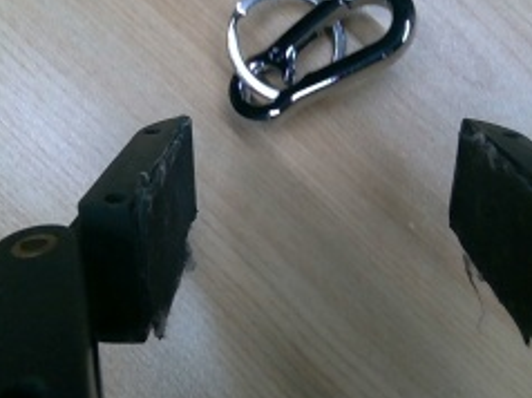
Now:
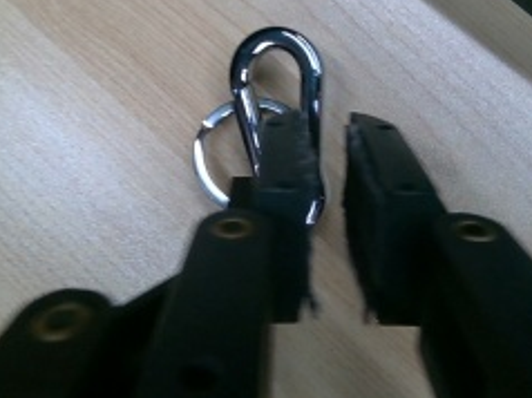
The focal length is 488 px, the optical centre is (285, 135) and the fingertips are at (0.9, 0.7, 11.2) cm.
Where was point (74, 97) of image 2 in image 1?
[115, 8]
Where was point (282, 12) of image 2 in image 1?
out of view
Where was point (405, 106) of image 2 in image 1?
[445, 21]
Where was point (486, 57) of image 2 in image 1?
out of view
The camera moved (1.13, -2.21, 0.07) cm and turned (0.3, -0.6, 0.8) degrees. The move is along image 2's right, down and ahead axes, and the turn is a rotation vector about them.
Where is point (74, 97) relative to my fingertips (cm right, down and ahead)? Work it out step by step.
Match in image 1: (115, 8)
Lens distortion: small
Without the rotation = (115, 8) rotated by (-0.3, 0.6, -0.8) degrees = (119, 14)
Disparity in y = 14 - 97 = -83 px
Pixels from centre = 14 - 135 = -121 px
Depth = (focal length * move down - pixels from centre * move ahead) / disparity = (488 * (-2.21) - (-121) * 0.07) / (-83) = (-1078.48 - (-8.47)) / (-83) = -1070.01 / (-83) = 12.9 cm
Right of the camera = (x - centre x) * depth / focal length = (74 - 285) * 12.9 / 488 = -5.6 cm
Down from the camera = (y - centre y) * depth / focal length = (97 - 135) * 12.9 / 488 = -1.0 cm
From the fingertips = (right, down, depth) - fingertips = (-5.6, -1.0, 12.9) - (0.9, 0.7, 11.2) = (-6.5, -1.7, 1.7) cm
Between the fingers? no
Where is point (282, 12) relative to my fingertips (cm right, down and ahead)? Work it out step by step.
Match in image 1: out of view, so can't triangulate
Estimated depth ~ 12.8 cm
Right of the camera = (x - centre x) * depth / focal length = (282 - 285) * 12.8 / 488 = -0.1 cm
Down from the camera = (y - centre y) * depth / focal length = (12 - 135) * 12.8 / 488 = -3.2 cm
From the fingertips = (right, down, depth) - fingertips = (-0.1, -3.2, 12.8) - (0.9, 0.7, 11.2) = (-1.0, -3.9, 1.6) cm
Between the fingers? no
